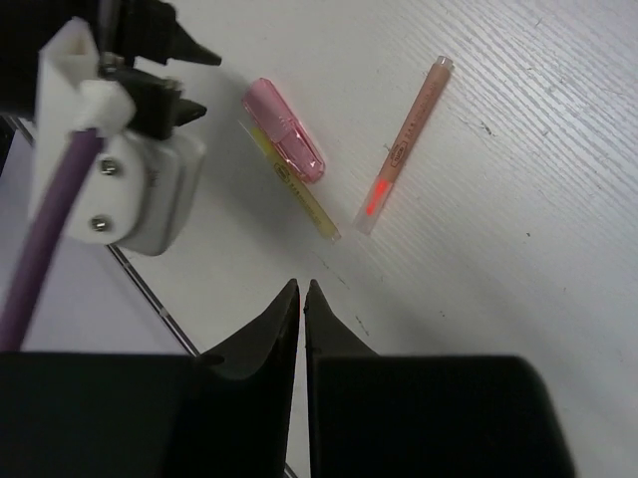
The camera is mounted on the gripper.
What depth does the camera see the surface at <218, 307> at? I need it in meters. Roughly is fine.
0.34 m
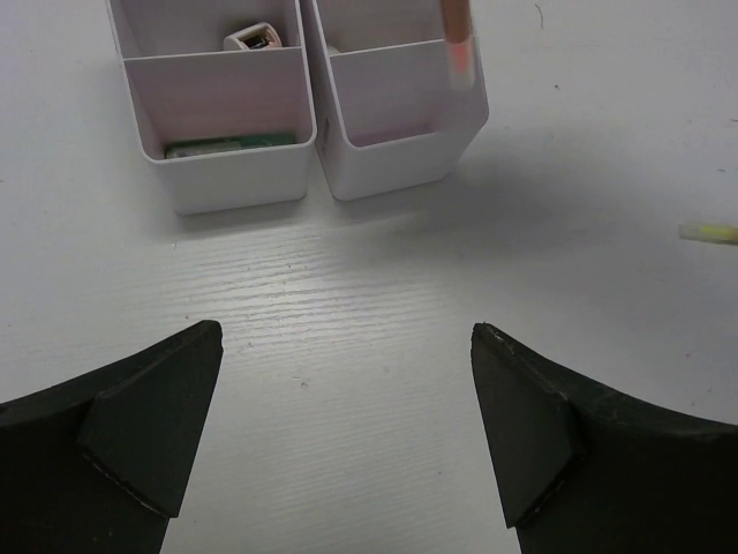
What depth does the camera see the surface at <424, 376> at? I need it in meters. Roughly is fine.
0.30 m
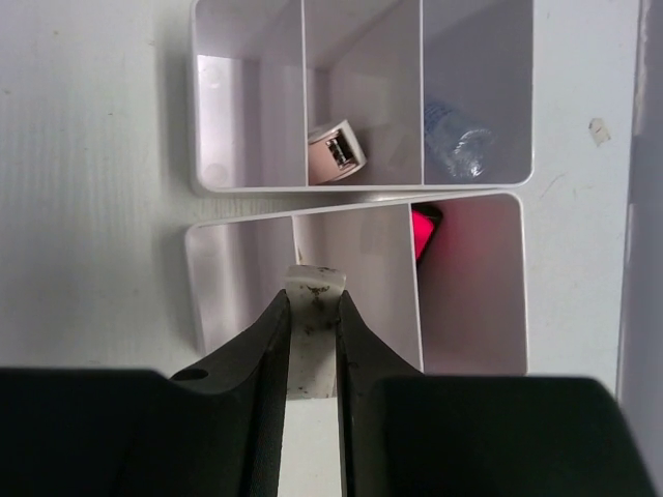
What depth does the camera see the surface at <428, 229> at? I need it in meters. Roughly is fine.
0.22 m
